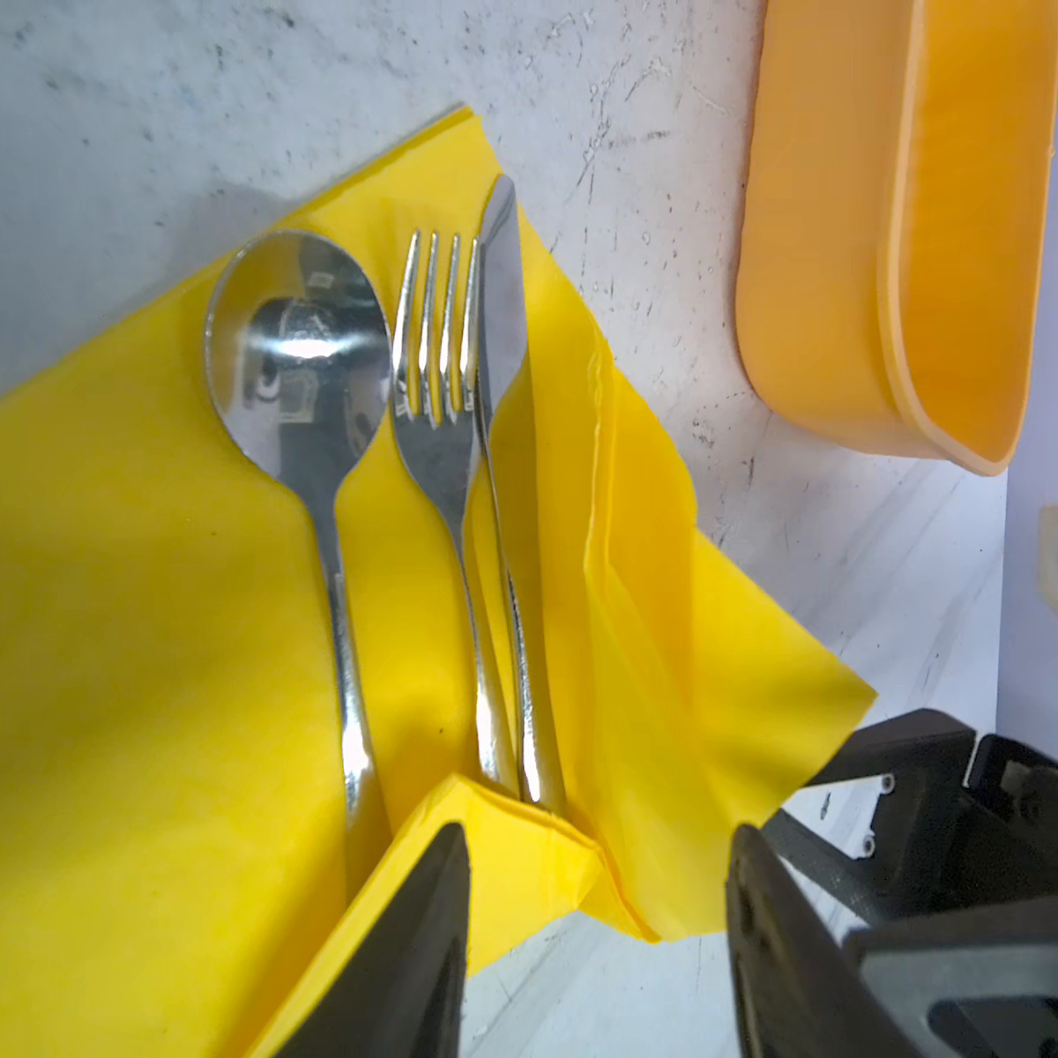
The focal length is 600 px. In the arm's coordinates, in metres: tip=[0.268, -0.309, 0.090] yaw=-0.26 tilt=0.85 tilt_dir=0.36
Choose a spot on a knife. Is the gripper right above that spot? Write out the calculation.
Knife: pixel (501, 358)
Going straight down, the gripper lands at: (405, 741)
Offset right in the image: about 0.025 m
Offset up in the image: about 0.090 m
Image right, in the arm's axes = (cos(yaw), sin(yaw)) = (cos(-0.26), sin(-0.26)) = (0.966, -0.257)
Image up, in the arm's axes = (-sin(yaw), cos(yaw)) = (0.257, 0.966)
Move = offset right * image right + offset up * image up = 0.025 * (0.966, -0.257) + 0.090 * (0.257, 0.966) = (0.047, 0.081) m
Target = tip + move = (0.268, -0.309) + (0.047, 0.081) = (0.315, -0.228) m
Distance to move = sqrt(0.047^2 + 0.081^2) = 0.094 m
Lined up (within 0.02 m)? 0.094 >= 0.02, so no
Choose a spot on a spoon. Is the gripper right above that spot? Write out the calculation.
Spoon: pixel (295, 324)
Going straight down, the gripper lands at: (405, 741)
Offset right in the image: about -0.028 m
Offset up in the image: about 0.086 m
Image right, in the arm's axes = (cos(yaw), sin(yaw)) = (cos(-0.26), sin(-0.26)) = (0.966, -0.257)
Image up, in the arm's axes = (-sin(yaw), cos(yaw)) = (0.257, 0.966)
Move = offset right * image right + offset up * image up = -0.028 * (0.966, -0.257) + 0.086 * (0.257, 0.966) = (-0.005, 0.090) m
Target = tip + move = (0.268, -0.309) + (-0.005, 0.090) = (0.263, -0.219) m
Distance to move = sqrt((-0.005)^2 + 0.090^2) = 0.090 m
Lined up (within 0.02 m)? 0.090 >= 0.02, so no
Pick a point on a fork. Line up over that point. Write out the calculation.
Fork: pixel (436, 431)
Going straight down, the gripper lands at: (405, 741)
Offset right in the image: about 0.007 m
Offset up in the image: about 0.071 m
Image right, in the arm's axes = (cos(yaw), sin(yaw)) = (cos(-0.26), sin(-0.26)) = (0.966, -0.257)
Image up, in the arm's axes = (-sin(yaw), cos(yaw)) = (0.257, 0.966)
Move = offset right * image right + offset up * image up = 0.007 * (0.966, -0.257) + 0.071 * (0.257, 0.966) = (0.025, 0.067) m
Target = tip + move = (0.268, -0.309) + (0.025, 0.067) = (0.293, -0.242) m
Distance to move = sqrt(0.025^2 + 0.067^2) = 0.072 m
Lined up to begin with (within 0.02 m)? 0.072 >= 0.02, so no
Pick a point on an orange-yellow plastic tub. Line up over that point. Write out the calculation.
Orange-yellow plastic tub: pixel (906, 97)
Going straight down, the gripper lands at: (405, 741)
Offset right in the image: about 0.117 m
Offset up in the image: about 0.164 m
Image right, in the arm's axes = (cos(yaw), sin(yaw)) = (cos(-0.26), sin(-0.26)) = (0.966, -0.257)
Image up, in the arm's axes = (-sin(yaw), cos(yaw)) = (0.257, 0.966)
Move = offset right * image right + offset up * image up = 0.117 * (0.966, -0.257) + 0.164 * (0.257, 0.966) = (0.155, 0.128) m
Target = tip + move = (0.268, -0.309) + (0.155, 0.128) = (0.423, -0.181) m
Distance to move = sqrt(0.155^2 + 0.128^2) = 0.201 m
Lined up to begin with (within 0.02 m)? 0.201 >= 0.02, so no
